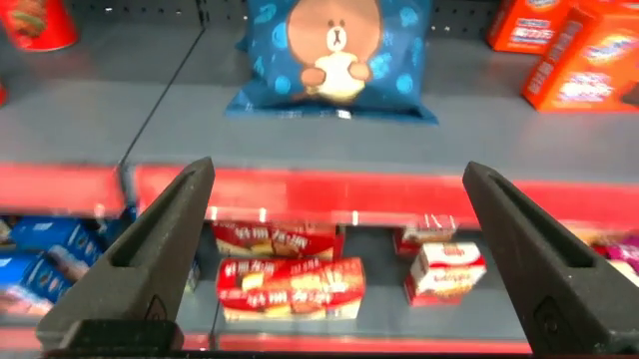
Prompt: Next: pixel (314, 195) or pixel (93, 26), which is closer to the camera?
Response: Pixel (314, 195).

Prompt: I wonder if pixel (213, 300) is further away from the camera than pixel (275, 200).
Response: Yes.

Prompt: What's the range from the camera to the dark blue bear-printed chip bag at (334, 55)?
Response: Roughly 294 millimeters.

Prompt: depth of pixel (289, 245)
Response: Roughly 613 millimeters.

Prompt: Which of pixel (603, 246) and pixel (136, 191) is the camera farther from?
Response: Pixel (603, 246).

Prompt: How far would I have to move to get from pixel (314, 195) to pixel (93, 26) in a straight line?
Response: Roughly 425 millimeters.

